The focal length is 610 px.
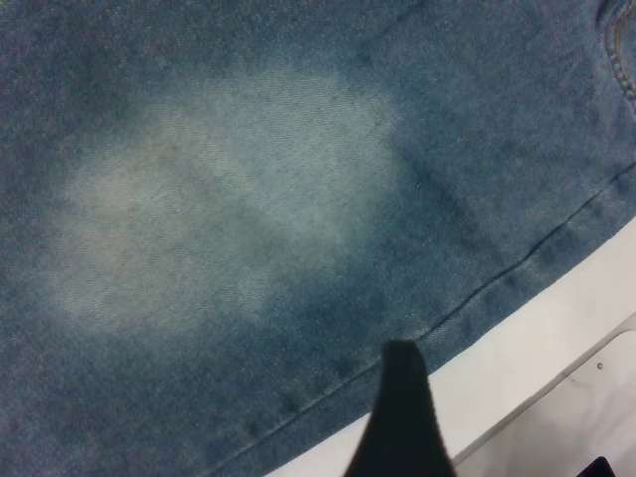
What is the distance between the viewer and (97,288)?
0.734 feet

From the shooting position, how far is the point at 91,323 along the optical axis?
223 mm

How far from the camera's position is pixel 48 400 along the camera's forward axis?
21.7 centimetres

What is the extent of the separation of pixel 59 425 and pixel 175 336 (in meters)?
0.050

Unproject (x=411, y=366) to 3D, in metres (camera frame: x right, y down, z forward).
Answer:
(0.016, 0.022, 0.112)

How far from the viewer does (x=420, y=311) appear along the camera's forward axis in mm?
262

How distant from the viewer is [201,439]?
232 mm

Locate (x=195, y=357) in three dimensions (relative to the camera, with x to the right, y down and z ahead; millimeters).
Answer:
(-49, 42, 231)

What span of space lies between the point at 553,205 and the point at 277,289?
5.38 inches

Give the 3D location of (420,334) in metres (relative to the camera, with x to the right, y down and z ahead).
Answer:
(0.041, 0.038, 0.263)

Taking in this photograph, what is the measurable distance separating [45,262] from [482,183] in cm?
18.0

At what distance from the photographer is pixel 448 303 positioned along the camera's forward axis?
0.267 m

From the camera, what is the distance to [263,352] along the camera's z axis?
0.787 feet

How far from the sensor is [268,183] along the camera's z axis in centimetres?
24.0

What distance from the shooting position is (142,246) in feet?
0.748

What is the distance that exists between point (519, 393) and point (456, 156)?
11.3cm

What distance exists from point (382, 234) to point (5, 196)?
14.1 centimetres

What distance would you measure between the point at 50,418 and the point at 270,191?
0.376ft
